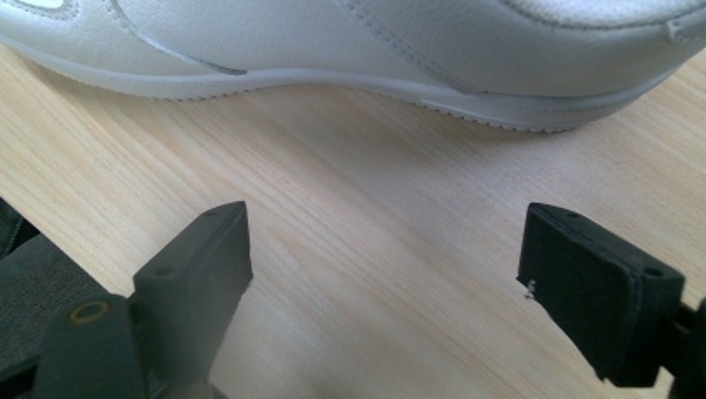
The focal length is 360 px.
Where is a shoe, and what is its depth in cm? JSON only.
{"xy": [518, 64], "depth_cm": 8.7}
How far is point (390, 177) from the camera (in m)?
0.157
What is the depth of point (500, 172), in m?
0.152
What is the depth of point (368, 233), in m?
0.156
